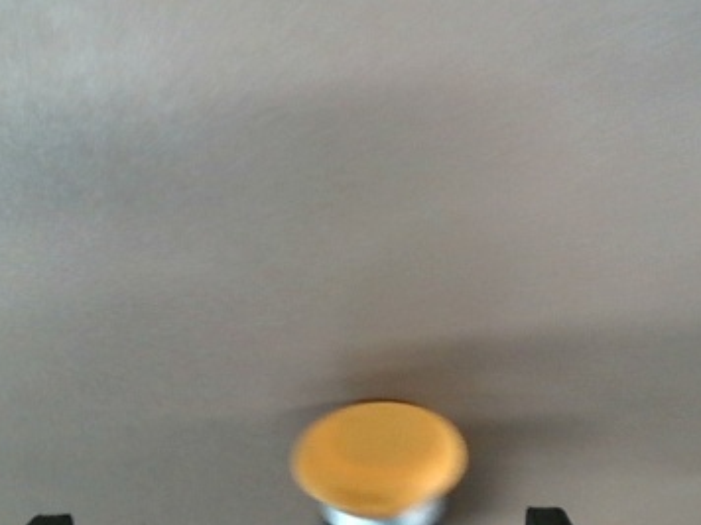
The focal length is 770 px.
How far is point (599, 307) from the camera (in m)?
0.180
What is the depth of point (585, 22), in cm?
16.3
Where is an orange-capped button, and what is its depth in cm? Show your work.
Position in the image: (382, 463)
Edges: (379, 402), (379, 520)
Size in the image = 520 - 402 = 118 px
Real size ≈ 2.9 cm
Distance from the camera = focal length * real size / size in the image = 770 * 2.9 / 118 = 18.9 cm
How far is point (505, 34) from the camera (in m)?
0.167
